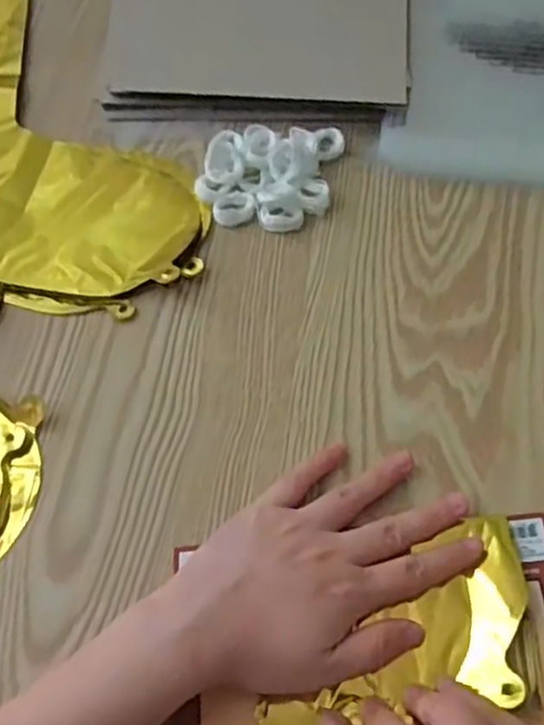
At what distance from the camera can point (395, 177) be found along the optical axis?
0.481 meters

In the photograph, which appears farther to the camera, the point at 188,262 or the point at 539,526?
the point at 188,262

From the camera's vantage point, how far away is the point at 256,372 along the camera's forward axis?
1.326 ft

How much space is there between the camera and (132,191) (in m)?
0.477

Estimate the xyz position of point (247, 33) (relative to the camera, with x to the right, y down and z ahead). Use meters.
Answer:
(-0.017, -0.245, 0.555)

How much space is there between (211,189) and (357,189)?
0.097 m

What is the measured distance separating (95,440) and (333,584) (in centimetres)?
15.9

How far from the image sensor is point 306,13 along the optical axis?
0.564 metres

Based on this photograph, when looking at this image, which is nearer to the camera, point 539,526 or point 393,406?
point 539,526

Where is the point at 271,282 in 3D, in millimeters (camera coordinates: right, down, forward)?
(0, -49, 439)

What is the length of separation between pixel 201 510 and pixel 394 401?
4.82 inches

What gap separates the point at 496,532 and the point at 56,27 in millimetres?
498

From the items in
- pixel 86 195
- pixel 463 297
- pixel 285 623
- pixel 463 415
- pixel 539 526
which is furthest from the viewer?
pixel 86 195

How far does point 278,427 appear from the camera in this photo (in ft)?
1.264

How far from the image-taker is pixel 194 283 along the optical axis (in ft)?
1.445

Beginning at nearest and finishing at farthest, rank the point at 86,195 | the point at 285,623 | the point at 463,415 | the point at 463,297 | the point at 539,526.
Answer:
the point at 285,623 < the point at 539,526 < the point at 463,415 < the point at 463,297 < the point at 86,195

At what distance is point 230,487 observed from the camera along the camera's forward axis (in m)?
0.368

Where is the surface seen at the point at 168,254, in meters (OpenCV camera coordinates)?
(-0.063, -0.066, 0.445)

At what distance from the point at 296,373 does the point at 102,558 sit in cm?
14.7

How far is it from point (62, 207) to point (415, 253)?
230 millimetres

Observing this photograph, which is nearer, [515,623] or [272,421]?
[515,623]

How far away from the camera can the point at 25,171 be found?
1.617 feet

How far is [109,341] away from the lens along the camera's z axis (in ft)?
1.384
